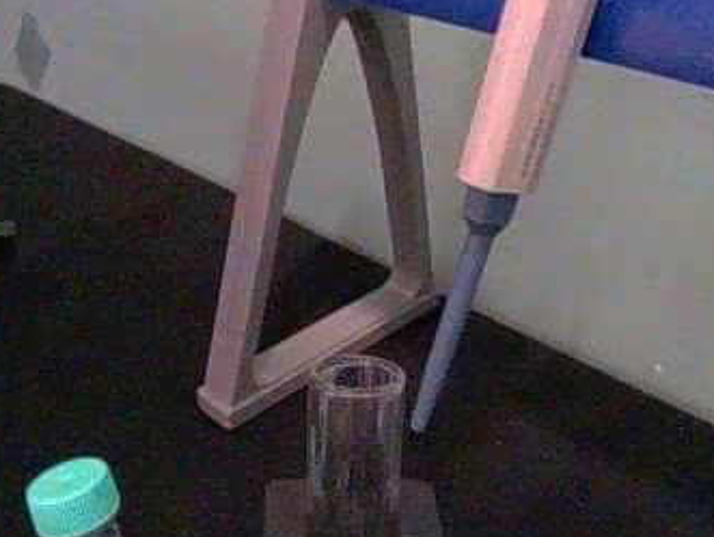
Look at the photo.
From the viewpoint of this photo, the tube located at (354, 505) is 0.141 metres away.
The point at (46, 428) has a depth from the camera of 0.415 metres.
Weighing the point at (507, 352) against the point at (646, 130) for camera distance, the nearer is the point at (646, 130).
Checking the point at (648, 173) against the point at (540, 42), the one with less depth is the point at (540, 42).
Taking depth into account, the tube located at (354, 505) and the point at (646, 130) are 0.317 metres apart.
